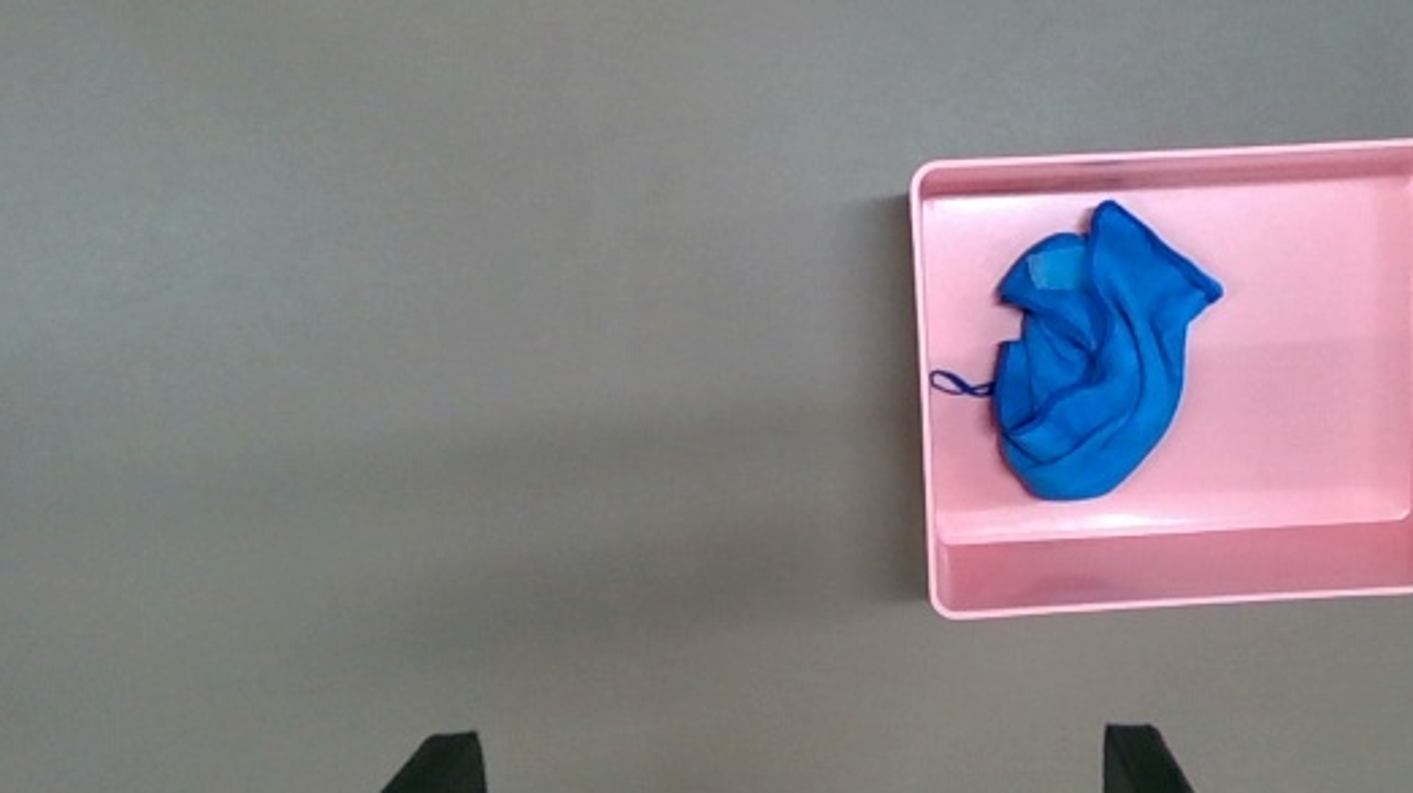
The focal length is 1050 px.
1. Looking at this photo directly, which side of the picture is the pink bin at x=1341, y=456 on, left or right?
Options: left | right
right
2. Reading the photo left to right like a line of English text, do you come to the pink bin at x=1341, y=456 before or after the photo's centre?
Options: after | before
after
